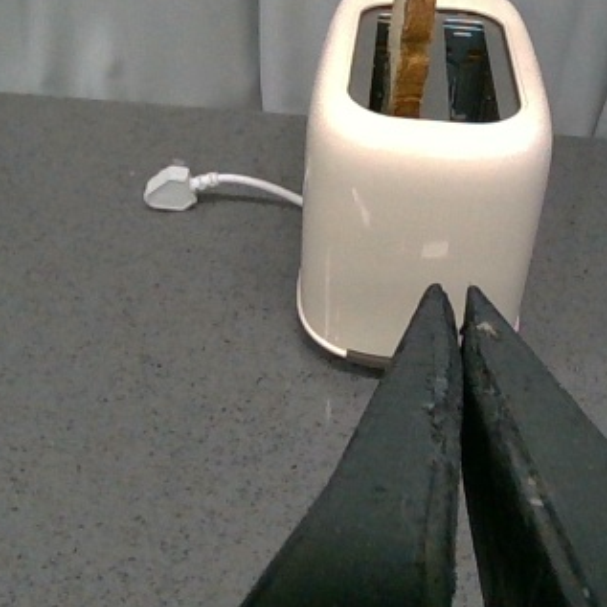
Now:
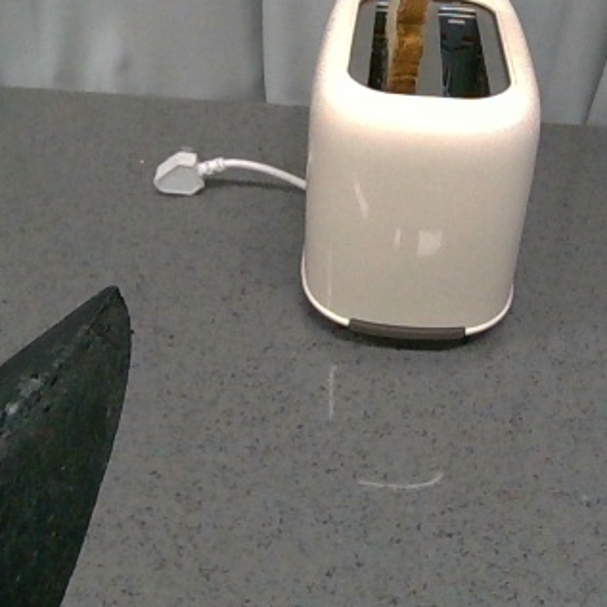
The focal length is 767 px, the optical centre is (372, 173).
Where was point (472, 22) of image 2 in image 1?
[478, 34]
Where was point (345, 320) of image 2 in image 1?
[342, 351]
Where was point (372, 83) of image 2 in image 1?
[373, 100]
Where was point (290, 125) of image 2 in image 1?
[287, 135]
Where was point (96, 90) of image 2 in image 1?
[86, 97]
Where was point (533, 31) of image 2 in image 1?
[540, 41]
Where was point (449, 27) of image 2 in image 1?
[454, 39]
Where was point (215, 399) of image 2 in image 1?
[204, 435]
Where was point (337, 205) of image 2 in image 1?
[335, 233]
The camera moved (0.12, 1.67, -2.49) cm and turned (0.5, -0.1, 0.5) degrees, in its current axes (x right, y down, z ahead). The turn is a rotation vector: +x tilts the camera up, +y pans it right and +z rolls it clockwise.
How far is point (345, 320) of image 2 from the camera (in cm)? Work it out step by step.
Same point in image 1: (342, 351)
Lens distortion: small
With the camera's turn undone = (342, 351) rotated by (-0.5, 0.1, -0.5) degrees = (345, 358)
Parallax in y = 358 − 320 = 38 px
Pixels from centre = 358 − 173 = 185 px
Depth = (focal length × move down − pixels from centre × move ahead) ÷ parallax = (767 × 1.67 − 185 × (-2.49)) ÷ 38 = (1280.89 − (-460.65)) ÷ 38 = 1741.54 ÷ 38 = 45.8 cm
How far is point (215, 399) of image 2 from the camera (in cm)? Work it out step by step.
Same point in image 1: (204, 435)
Lens distortion: small
With the camera's turn undone = (204, 435) rotated by (-0.5, 0.1, -0.5) degrees = (207, 444)
Parallax in y = 444 − 399 = 45 px
Pixels from centre = 444 − 173 = 271 px
Depth = (focal length × move down − pixels from centre × move ahead) ÷ parallax = (767 × 1.67 − 271 × (-2.49)) ÷ 45 = (1280.89 − (-674.79)) ÷ 45 = 1955.68 ÷ 45 = 43.5 cm
